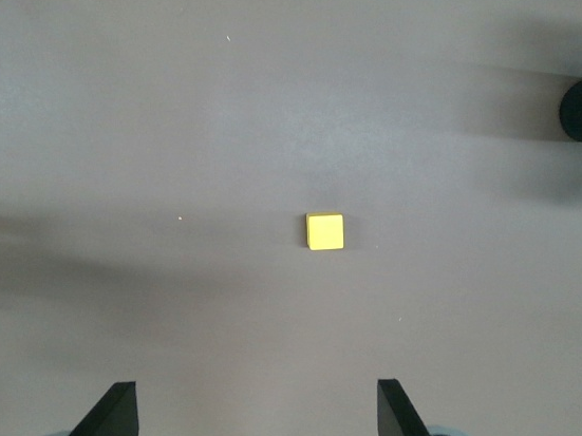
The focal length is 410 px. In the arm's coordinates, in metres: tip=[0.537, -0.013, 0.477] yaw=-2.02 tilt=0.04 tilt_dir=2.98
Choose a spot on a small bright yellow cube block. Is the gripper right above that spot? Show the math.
Small bright yellow cube block: pixel (325, 226)
Where the gripper would land: (271, 230)
Offset right in the picture ≈ 0.080 m
Offset up in the picture ≈ 0.012 m
Picture right, in the arm's axes = (cos(yaw), sin(yaw)) = (cos(-2.02), sin(-2.02)) = (-0.434, -0.901)
Picture up, in the arm's axes = (-sin(yaw), cos(yaw)) = (0.901, -0.434)
Move = offset right × picture right + offset up × picture up = 0.080 × (-0.434, -0.901) + 0.012 × (0.901, -0.434) = (-0.024, -0.077) m
New position = tip + move = (0.537, -0.013) + (-0.024, -0.077) = (0.513, -0.090) m
Length of the move = √((-0.024)² + (-0.077)²) = 0.081 m
Lined up (within 0.02 m)? 0.081 ≥ 0.02, so no
